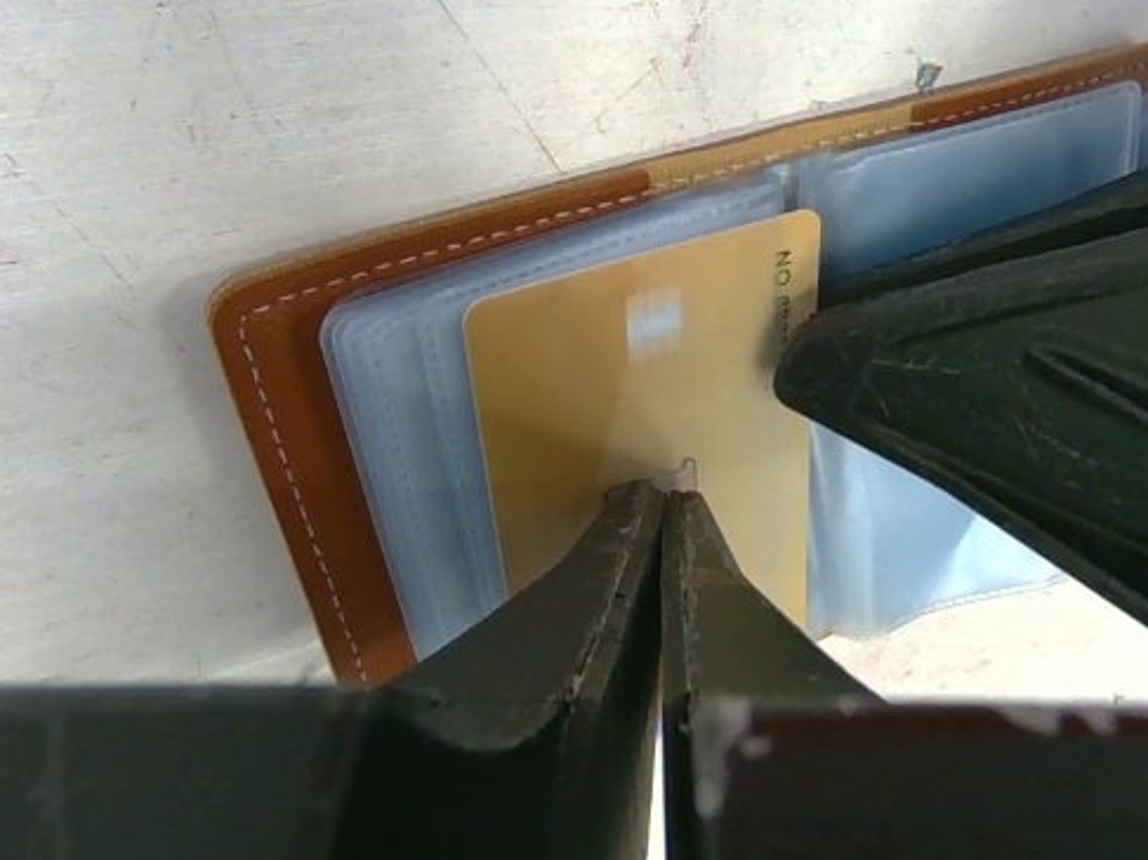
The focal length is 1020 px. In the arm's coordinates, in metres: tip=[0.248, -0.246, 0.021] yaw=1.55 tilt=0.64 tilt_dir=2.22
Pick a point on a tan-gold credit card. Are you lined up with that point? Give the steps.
Tan-gold credit card: at (623, 354)
Spot straight below the gripper: (618, 460)
Offset right in the image ~ -0.003 m
Offset up in the image ~ 0.024 m
Image right, in the arm's axes = (cos(yaw), sin(yaw)) = (cos(1.55), sin(1.55)) = (0.021, 1.000)
Image up, in the arm's axes = (-sin(yaw), cos(yaw)) = (-1.000, 0.021)
Move = offset right * image right + offset up * image up = -0.003 * (0.021, 1.000) + 0.024 * (-1.000, 0.021) = (-0.024, -0.002) m
Goal = tip + move = (0.248, -0.246) + (-0.024, -0.002) = (0.224, -0.248) m
Distance to move = sqrt((-0.024)**2 + (-0.002)**2) = 0.024 m
Lined up (within 0.02 m)? 0.024 >= 0.02, so no
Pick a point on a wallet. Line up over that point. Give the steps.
Wallet: at (920, 168)
Spot straight below the gripper: (618, 460)
Offset right in the image ~ 0.046 m
Offset up in the image ~ 0.043 m
Image right, in the arm's axes = (cos(yaw), sin(yaw)) = (cos(1.55), sin(1.55)) = (0.021, 1.000)
Image up, in the arm's axes = (-sin(yaw), cos(yaw)) = (-1.000, 0.021)
Move = offset right * image right + offset up * image up = 0.046 * (0.021, 1.000) + 0.043 * (-1.000, 0.021) = (-0.042, 0.047) m
Goal = tip + move = (0.248, -0.246) + (-0.042, 0.047) = (0.206, -0.199) m
Distance to move = sqrt((-0.042)**2 + 0.047**2) = 0.063 m
Lined up already (within 0.02 m)? 0.063 >= 0.02, so no
